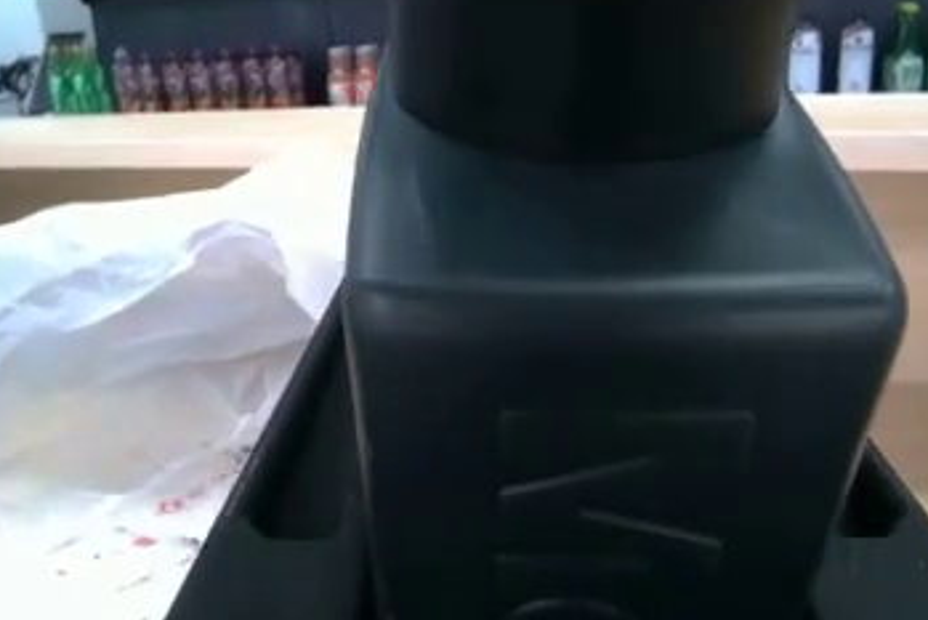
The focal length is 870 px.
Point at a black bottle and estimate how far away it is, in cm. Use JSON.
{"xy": [623, 288], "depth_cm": 5.6}
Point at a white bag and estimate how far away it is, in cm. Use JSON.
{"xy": [86, 344], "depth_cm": 54.3}
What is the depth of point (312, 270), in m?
0.457
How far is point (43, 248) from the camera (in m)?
0.488
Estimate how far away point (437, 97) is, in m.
0.066
